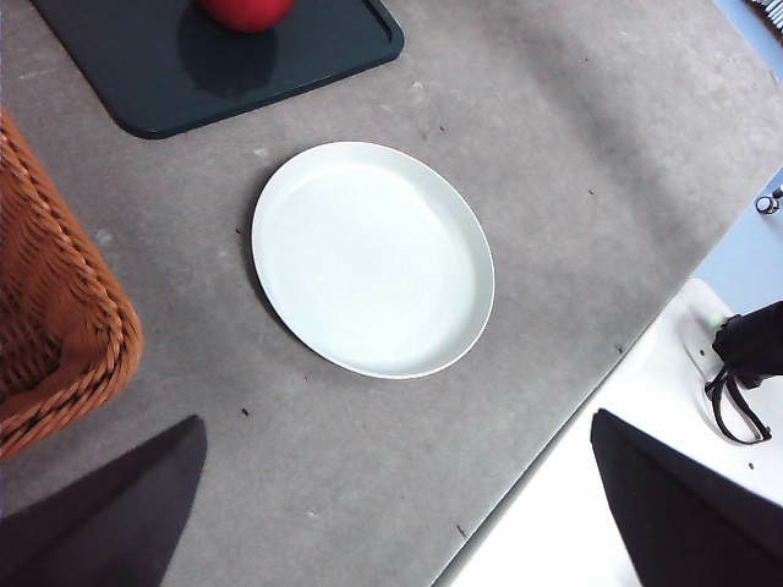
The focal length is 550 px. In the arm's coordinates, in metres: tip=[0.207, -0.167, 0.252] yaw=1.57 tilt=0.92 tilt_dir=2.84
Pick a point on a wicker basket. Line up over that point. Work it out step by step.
Wicker basket: pixel (69, 323)
Spot straight below the gripper: (256, 535)
Offset right in the picture ≈ -0.112 m
Offset up in the picture ≈ 0.093 m
Picture right, in the arm's axes = (cos(yaw), sin(yaw)) = (cos(1.57), sin(1.57)) = (0.001, 1.000)
Picture up, in the arm's axes = (-sin(yaw), cos(yaw)) = (-1.000, 0.001)
Move = offset right · picture right + offset up · picture up = -0.112 · (0.001, 1.000) + 0.093 · (-1.000, 0.001) = (-0.093, -0.112) m
New position = tip + move = (0.207, -0.167) + (-0.093, -0.112) = (0.114, -0.279) m
Length of the move = √((-0.093)² + (-0.112)²) = 0.146 m
Lined up before moving (within 0.02 m)? 0.146 ≥ 0.02, so no
